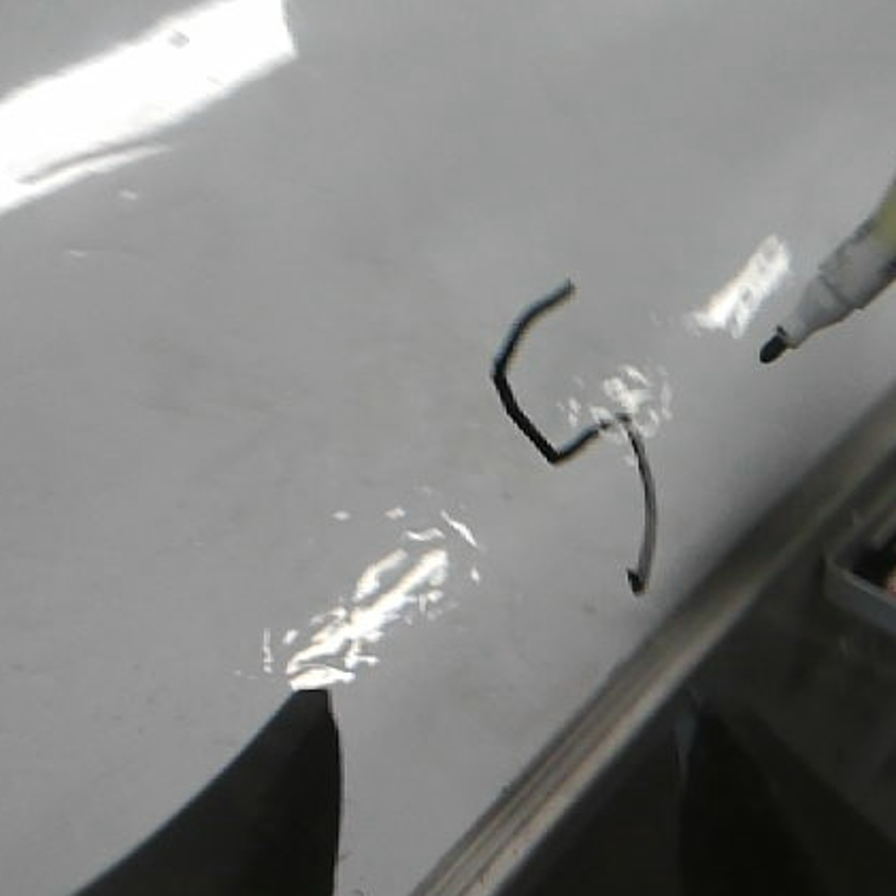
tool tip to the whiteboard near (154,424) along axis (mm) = 171
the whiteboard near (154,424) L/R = left
